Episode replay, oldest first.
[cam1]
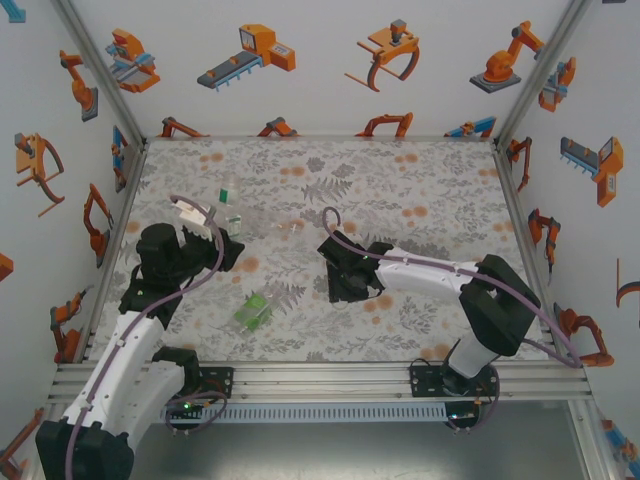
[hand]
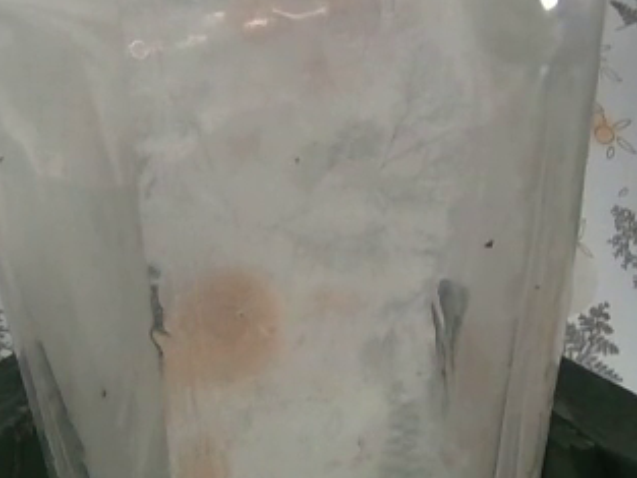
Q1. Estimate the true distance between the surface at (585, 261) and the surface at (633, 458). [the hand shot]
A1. About 299 millimeters.

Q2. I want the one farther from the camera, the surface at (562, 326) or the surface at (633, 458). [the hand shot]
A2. The surface at (562, 326).

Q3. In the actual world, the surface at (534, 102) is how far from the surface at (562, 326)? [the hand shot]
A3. About 100 millimeters.

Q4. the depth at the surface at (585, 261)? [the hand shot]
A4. About 353 millimeters.

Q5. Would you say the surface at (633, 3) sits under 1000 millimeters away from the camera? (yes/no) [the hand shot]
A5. Yes.

